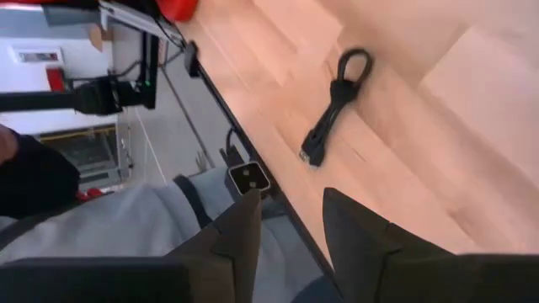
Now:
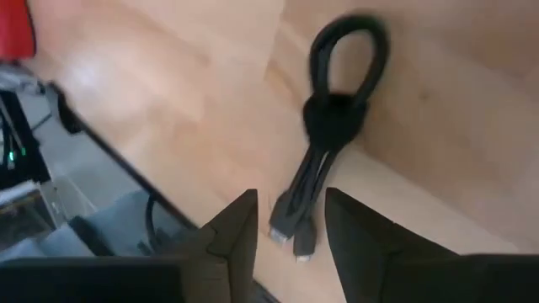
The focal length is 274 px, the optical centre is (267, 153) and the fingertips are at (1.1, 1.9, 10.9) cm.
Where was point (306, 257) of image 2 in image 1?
[315, 167]
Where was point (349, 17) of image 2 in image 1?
[359, 46]
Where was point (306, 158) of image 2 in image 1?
[328, 108]
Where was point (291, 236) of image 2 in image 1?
[310, 156]
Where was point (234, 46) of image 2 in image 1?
[311, 48]
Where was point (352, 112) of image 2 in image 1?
[351, 88]
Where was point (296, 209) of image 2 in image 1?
[317, 135]
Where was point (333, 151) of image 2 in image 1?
[339, 105]
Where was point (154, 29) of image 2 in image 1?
[270, 24]
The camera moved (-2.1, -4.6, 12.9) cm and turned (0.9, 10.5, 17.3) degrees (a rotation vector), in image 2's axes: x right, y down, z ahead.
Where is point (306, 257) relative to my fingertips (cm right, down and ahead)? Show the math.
Match in image 1: (315, 167)
Lens distortion: small
Corrected for the turn = (315, 167) rotated by (-0.9, -10.5, -17.3) degrees = (268, 164)
Disparity in y = 164 - 257 = -93 px
Pixels from centre = 164 - 153 = 11 px
Depth = (focal length · move down - pixels from centre · move ahead) / disparity = (274 · (-4.6) - 11 · 12.9) / (-93) = (-1260.4 - 141.9) / (-93) = -1402.3 / (-93) = 15.1 cm
Right of the camera = (x - centre x) · depth / focal length = (306 - 267) · 15.1 / 274 = 2.1 cm
Down from the camera = (y - centre y) · depth / focal length = (257 - 153) · 15.1 / 274 = 5.7 cm
From the fingertips = (right, down, depth) - fingertips = (2.1, 5.7, 15.1) - (1.1, 1.9, 10.9) = (1.0, 3.8, 4.2) cm
Between the fingers? no
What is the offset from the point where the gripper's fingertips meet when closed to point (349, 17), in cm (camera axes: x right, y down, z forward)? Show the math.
Match in image 1: (359, 46)
Lens distortion: small
Corrected for the turn = (359, 46) rotated by (-0.9, -10.5, -17.3) degrees = (273, 40)
Disparity in x = 273 - 349 = -76 px
Pixels from centre = 273 - 267 = 6 px
Depth = (focal length · move right - pixels from centre · move ahead) / disparity = (274 · (-2.1) - 6 · 12.9) / (-76) = (-575.4 - 77.4) / (-76) = -652.8 / (-76) = 8.6 cm
Right of the camera = (x - centre x) · depth / focal length = (349 - 267) · 8.6 / 274 = 2.6 cm
Down from the camera = (y - centre y) · depth / focal length = (17 - 153) · 8.6 / 274 = -4.3 cm
From the fingertips = (right, down, depth) - fingertips = (2.6, -4.3, 8.6) - (1.1, 1.9, 10.9) = (1.5, -6.2, -2.3) cm
Between the fingers? no
